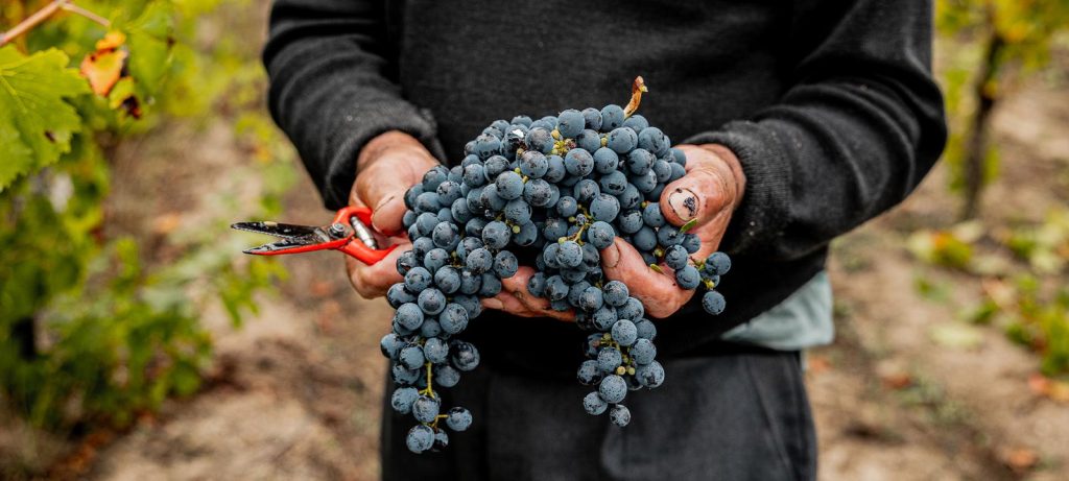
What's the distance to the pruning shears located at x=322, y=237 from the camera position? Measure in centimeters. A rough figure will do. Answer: 71 cm.
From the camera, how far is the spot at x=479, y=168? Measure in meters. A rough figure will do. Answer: 0.63 m.
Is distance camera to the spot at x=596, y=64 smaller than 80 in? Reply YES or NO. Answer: YES.
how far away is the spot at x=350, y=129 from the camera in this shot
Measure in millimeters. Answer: 835 mm.
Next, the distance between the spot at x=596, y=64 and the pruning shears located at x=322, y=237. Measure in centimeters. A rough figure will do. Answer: 27 cm.
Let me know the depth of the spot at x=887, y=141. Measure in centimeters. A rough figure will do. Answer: 81 cm.
